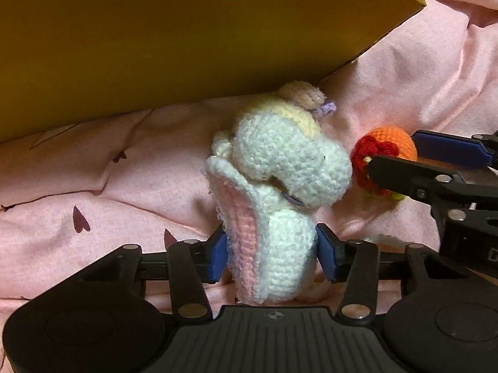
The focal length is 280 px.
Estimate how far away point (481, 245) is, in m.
0.07
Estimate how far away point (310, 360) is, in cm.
4.5
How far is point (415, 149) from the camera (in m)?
0.16
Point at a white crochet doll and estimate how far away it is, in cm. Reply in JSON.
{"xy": [272, 169], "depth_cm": 12.3}
